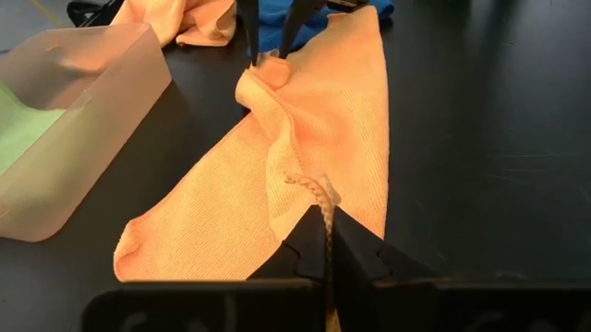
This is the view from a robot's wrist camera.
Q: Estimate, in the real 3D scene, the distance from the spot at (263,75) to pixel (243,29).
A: Straight line: 17.8 centimeters.
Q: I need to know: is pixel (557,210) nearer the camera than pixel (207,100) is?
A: Yes
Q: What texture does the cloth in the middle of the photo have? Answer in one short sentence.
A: It has a fine, ribbed fabric texture.
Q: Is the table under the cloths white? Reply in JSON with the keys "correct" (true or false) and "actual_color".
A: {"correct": false, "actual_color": "black"}
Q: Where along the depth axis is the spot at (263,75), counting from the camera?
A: Somewhere near 30.3 centimeters.
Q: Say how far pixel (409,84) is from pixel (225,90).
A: approx 20.1 centimeters
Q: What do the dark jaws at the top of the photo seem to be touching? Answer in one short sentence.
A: They seem to be touching a bunched-up part of an orange cloth.
